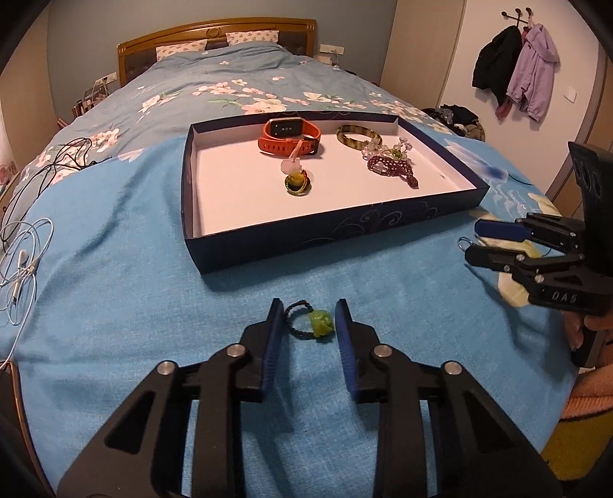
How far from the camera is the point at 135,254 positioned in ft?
0.448

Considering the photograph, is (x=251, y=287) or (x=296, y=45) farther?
(x=296, y=45)

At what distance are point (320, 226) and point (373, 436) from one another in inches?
4.95

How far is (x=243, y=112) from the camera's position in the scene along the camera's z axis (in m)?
0.441

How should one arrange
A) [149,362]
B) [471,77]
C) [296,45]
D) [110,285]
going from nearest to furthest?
[149,362] < [110,285] < [471,77] < [296,45]

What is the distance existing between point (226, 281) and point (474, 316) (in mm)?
174

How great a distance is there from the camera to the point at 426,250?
173 mm

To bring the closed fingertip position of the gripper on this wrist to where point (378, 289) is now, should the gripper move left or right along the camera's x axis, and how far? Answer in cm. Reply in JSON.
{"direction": "right", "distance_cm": 4.4}

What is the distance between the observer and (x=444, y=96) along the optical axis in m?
1.440

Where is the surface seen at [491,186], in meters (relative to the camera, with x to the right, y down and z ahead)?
(0.283, -0.094, 0.278)

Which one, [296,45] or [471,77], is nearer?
[471,77]

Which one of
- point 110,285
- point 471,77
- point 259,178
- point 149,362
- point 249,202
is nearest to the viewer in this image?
point 149,362

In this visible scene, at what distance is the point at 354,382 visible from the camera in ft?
0.216

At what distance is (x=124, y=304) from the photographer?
0.368 feet

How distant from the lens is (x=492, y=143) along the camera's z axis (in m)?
1.195

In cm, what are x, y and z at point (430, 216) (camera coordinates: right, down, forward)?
(11.0, -2.8, 19.3)

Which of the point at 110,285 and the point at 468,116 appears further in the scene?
the point at 468,116

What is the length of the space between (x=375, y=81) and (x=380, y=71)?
0.472ft

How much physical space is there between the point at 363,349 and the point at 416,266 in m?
0.103

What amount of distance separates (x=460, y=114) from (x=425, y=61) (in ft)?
2.484

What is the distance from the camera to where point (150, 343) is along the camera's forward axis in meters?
0.102

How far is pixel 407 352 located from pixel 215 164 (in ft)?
0.759

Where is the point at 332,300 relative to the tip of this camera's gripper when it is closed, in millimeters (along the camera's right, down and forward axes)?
(14, -3, 6)

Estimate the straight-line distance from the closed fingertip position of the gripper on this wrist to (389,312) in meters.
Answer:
0.050

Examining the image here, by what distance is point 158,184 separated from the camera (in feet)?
0.611

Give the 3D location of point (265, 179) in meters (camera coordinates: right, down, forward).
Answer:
(-0.040, -0.061, 0.205)

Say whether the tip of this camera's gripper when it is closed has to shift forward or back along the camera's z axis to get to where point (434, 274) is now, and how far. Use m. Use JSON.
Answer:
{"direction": "forward", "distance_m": 0.028}
